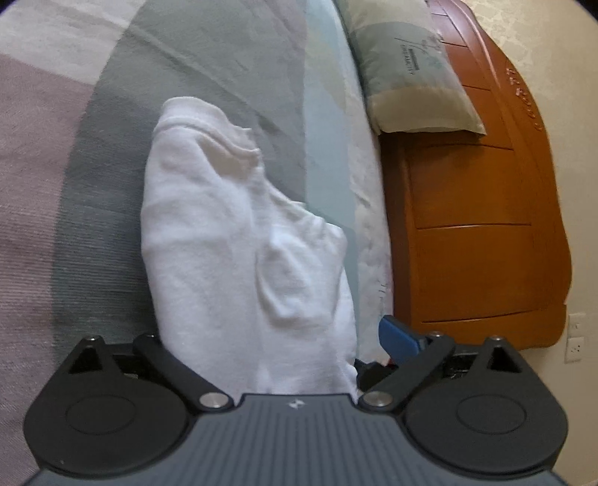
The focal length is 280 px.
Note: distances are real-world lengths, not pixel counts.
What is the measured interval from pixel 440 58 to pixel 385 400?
0.921 metres

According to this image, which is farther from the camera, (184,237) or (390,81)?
(390,81)

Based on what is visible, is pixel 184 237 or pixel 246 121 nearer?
pixel 184 237

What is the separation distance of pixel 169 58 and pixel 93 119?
0.082 meters

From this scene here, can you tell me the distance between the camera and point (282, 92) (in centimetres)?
29.0

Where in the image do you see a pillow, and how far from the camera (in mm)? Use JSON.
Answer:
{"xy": [411, 67], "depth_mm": 608}

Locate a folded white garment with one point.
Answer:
(232, 239)

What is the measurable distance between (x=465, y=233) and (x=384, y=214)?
0.254 meters

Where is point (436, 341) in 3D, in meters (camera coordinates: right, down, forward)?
(0.053, 0.034, 0.093)

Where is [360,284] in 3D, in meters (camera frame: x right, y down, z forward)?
(0.112, 0.056, 0.474)

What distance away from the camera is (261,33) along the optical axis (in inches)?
10.13

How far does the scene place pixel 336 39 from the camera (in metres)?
0.551

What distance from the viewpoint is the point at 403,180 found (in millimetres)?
775

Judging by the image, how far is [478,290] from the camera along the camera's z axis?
66.3cm

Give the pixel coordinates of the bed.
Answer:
[60,157]

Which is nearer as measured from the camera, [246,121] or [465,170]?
[246,121]

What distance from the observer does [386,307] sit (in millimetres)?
634

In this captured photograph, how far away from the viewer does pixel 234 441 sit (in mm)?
50

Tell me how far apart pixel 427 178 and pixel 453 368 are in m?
0.795

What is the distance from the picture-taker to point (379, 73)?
64.2cm

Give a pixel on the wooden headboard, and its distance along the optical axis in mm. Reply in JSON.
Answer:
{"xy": [486, 224], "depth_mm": 683}
